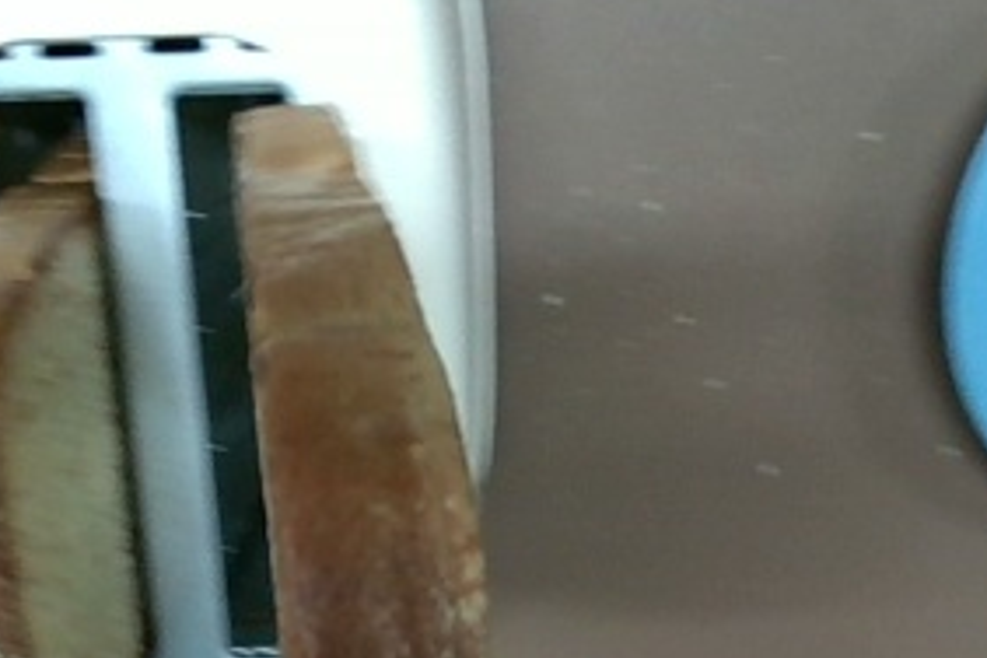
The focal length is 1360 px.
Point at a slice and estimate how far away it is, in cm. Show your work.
Pixel: (365, 481)
Edge pixels: (273, 574), (482, 551)
Span in pixels = sqrt((482 - 273)**2 + (574 - 551)**2) = 210 px
Physical span ~ 1.8 cm
Distance = focal length * physical span / span in pixels = 1360 * 1.8 / 210 = 11.7 cm
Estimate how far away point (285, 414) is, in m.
0.12
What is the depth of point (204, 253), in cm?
29.5
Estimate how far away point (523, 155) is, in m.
0.43
